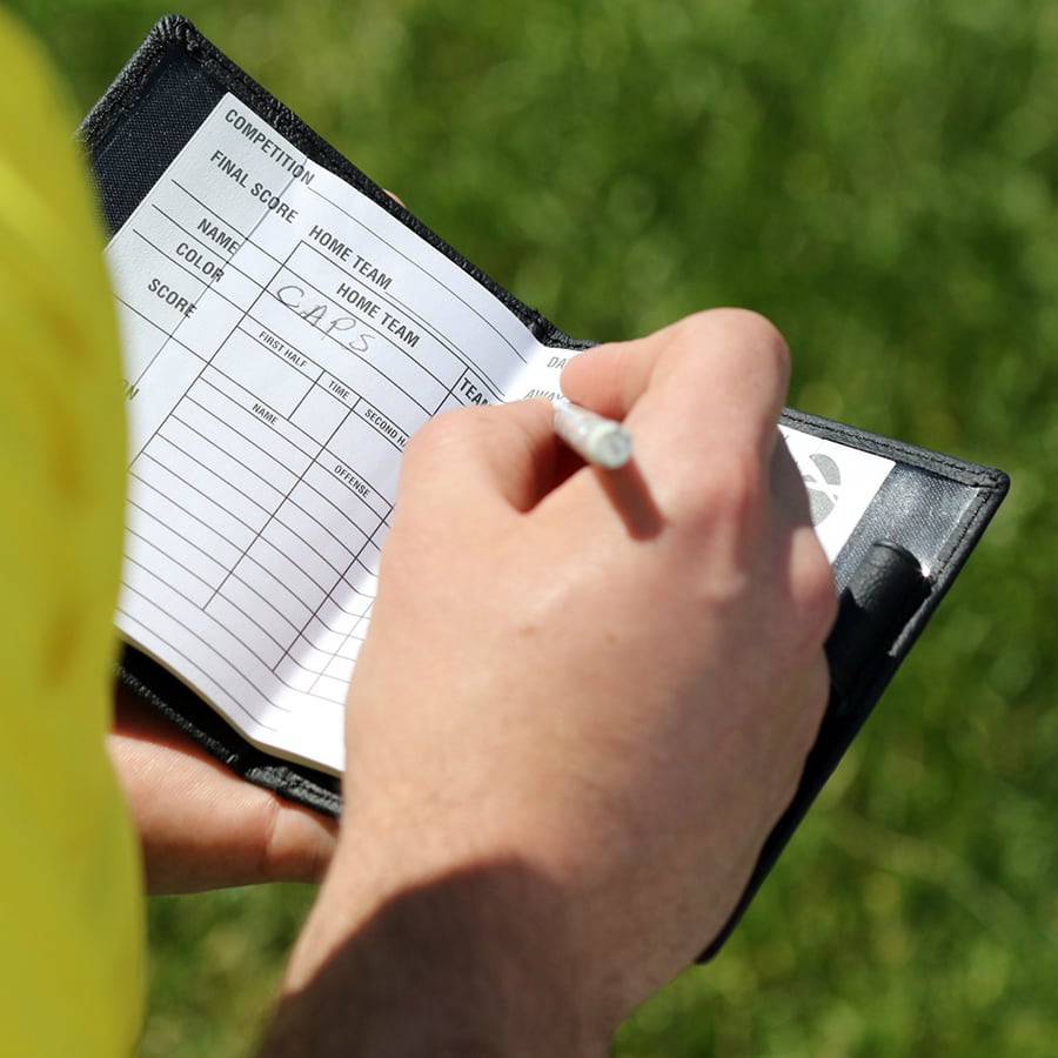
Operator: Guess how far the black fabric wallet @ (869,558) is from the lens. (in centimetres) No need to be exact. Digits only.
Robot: 38
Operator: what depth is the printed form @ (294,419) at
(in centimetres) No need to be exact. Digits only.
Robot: 40
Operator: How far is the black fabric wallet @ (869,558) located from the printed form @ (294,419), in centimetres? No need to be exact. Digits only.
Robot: 11
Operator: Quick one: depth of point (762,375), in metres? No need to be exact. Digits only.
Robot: 0.34
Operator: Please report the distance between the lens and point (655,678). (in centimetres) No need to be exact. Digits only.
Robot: 33
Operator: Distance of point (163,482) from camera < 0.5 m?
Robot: yes
